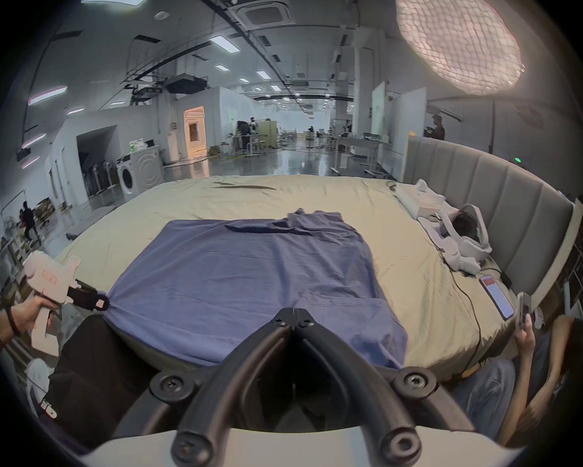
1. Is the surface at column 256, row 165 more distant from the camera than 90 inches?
Yep
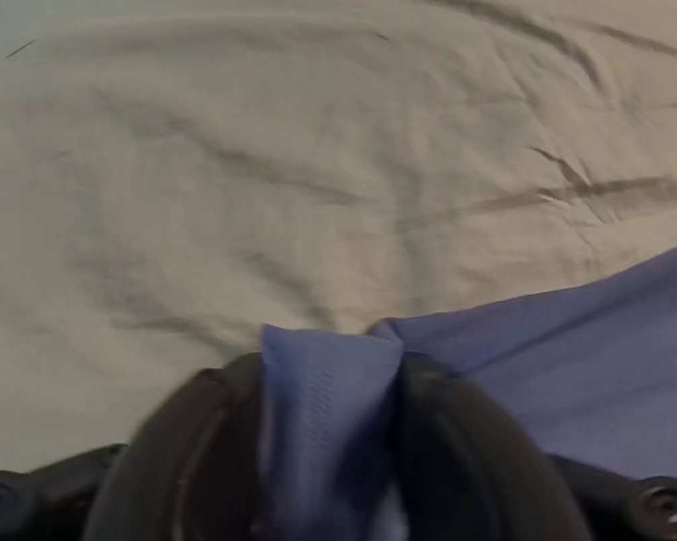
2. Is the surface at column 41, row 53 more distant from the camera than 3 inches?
Yep
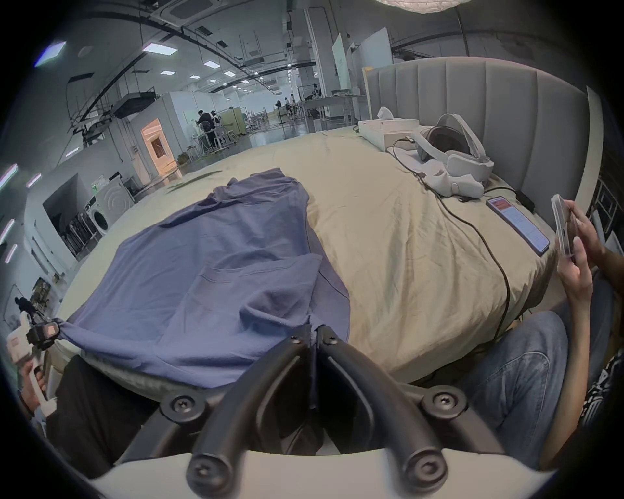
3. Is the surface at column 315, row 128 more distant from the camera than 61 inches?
Yep
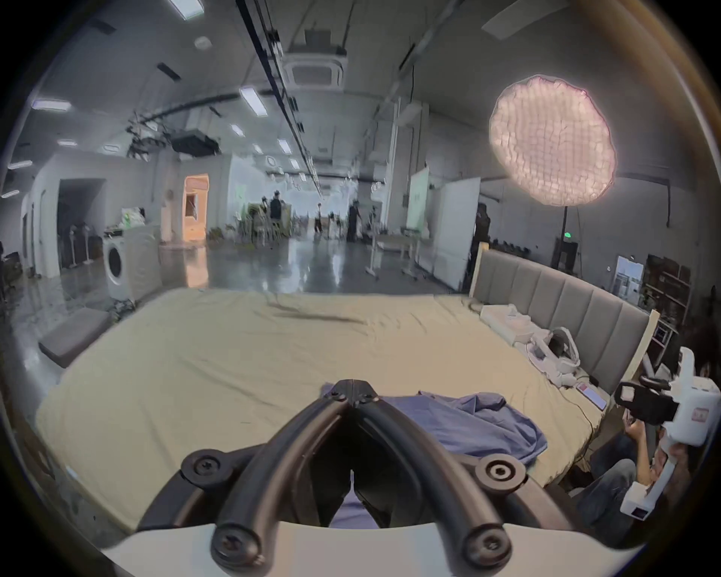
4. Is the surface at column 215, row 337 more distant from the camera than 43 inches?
Nope
